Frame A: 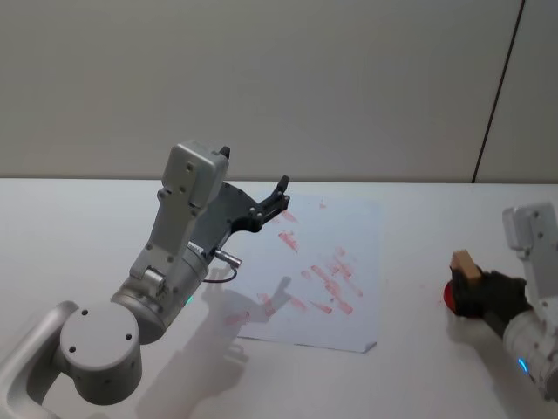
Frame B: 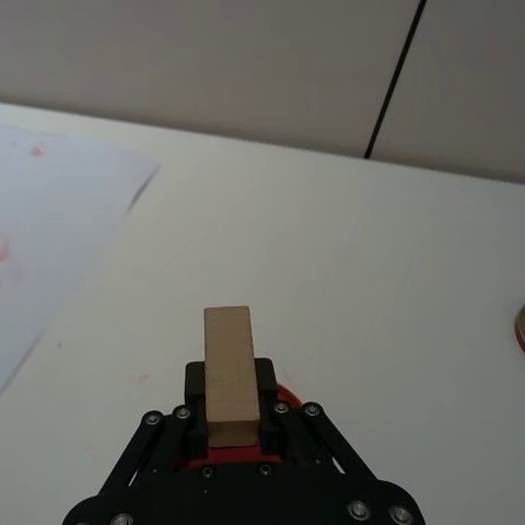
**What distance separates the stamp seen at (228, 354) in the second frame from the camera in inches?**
6.3 inches.

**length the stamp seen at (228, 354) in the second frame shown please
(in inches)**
2.0 inches.

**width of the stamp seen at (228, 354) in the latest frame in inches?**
0.7 inches.

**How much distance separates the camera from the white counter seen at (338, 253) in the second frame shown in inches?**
10.9 inches.

